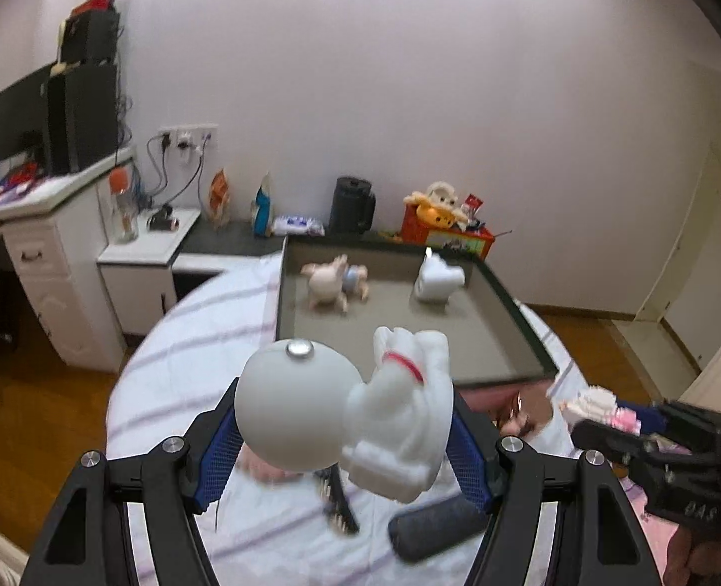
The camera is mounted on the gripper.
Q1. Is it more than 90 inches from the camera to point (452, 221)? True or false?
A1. False

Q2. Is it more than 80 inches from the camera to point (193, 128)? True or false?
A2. False

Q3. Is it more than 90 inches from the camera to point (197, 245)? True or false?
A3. False

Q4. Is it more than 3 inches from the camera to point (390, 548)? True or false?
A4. True

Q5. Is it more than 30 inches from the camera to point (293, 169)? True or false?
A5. True

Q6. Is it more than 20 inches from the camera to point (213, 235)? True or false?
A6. True

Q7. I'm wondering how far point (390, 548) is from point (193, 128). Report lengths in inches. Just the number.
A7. 49.5

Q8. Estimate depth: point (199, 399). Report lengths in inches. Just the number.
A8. 9.1

